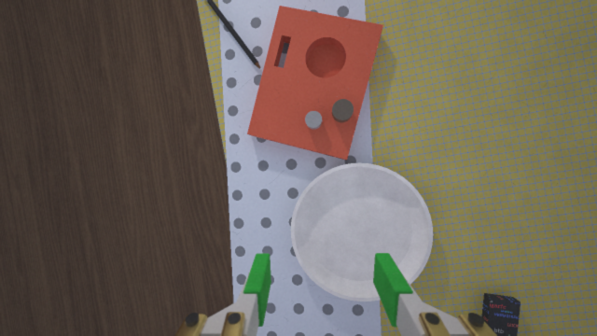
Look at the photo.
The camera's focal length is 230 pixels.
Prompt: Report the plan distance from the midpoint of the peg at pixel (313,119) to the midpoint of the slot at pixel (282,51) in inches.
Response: 4.2 inches

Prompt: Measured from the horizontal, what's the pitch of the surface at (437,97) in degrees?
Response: 0°

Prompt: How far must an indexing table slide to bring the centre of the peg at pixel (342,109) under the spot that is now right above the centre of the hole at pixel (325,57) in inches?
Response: 3.1 inches

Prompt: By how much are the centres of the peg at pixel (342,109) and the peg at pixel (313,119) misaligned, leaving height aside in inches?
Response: 1.5 inches

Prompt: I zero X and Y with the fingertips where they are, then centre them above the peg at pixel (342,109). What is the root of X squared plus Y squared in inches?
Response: 5.0 inches

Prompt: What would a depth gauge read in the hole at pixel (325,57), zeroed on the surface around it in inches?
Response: 0.7 inches

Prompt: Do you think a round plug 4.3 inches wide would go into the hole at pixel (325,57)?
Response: nope

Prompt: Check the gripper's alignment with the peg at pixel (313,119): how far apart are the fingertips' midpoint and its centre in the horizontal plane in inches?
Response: 4.6 inches

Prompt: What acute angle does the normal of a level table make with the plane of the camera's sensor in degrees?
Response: 83°

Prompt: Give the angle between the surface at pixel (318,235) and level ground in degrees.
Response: 0°

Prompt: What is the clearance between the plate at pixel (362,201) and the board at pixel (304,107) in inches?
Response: 0.2 inches

